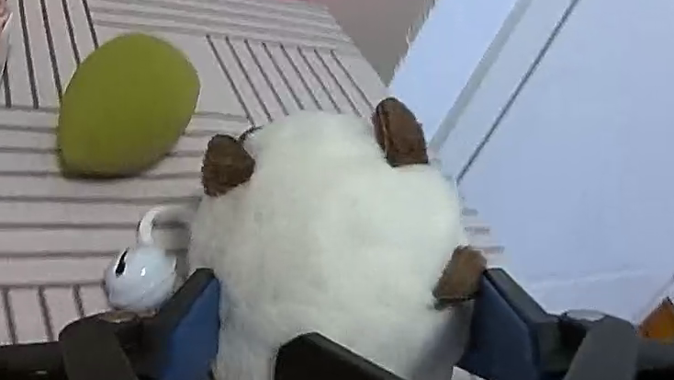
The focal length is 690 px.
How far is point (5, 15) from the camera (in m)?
0.191
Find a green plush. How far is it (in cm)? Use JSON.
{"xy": [129, 99], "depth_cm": 20.2}
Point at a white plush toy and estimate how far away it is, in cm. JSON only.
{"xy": [328, 227], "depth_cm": 14.4}
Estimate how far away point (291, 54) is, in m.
0.334
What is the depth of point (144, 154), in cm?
20.8
